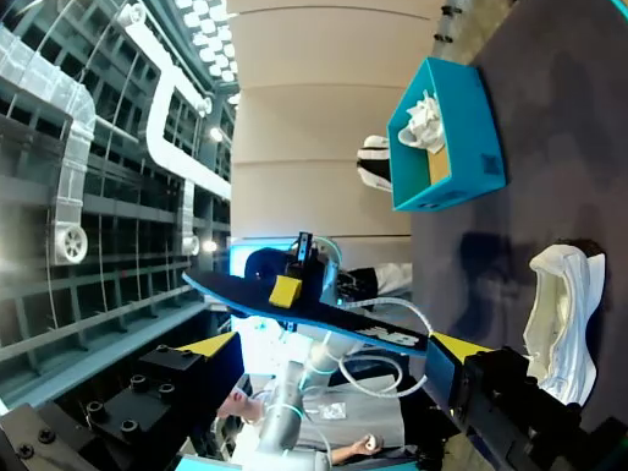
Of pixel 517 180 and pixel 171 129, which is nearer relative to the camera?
pixel 517 180

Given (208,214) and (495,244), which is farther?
(208,214)

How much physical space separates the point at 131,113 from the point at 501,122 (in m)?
6.053

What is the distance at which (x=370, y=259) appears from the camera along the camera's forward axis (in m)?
2.116

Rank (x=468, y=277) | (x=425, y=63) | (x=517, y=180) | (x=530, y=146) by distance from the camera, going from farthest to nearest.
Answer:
(x=468, y=277) → (x=425, y=63) → (x=517, y=180) → (x=530, y=146)

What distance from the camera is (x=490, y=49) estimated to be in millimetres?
353

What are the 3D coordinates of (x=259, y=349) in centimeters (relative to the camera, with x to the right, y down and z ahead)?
(-43.7, 87.9, 184.2)

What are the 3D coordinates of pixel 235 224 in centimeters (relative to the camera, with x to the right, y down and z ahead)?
(-66.9, -9.5, 211.6)

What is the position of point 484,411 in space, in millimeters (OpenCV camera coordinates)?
(52, 55, 53)

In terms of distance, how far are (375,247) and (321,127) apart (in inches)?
44.94

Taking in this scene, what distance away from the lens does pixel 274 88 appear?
84.08 inches

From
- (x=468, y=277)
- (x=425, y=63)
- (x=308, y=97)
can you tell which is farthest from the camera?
(x=308, y=97)

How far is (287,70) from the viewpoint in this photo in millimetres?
1999

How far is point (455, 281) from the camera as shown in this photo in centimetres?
63.0

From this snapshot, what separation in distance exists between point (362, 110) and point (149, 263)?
5.913m

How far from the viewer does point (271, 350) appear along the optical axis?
1.846 metres

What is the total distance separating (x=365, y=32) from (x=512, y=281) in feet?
7.246

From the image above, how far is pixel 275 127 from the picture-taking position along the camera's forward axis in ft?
6.971

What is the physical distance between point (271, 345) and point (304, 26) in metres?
2.585

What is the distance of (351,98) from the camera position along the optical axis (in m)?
2.129

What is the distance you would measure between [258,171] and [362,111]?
1.072 m

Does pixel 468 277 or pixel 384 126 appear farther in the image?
pixel 384 126

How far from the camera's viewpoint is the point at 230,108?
20.110 feet
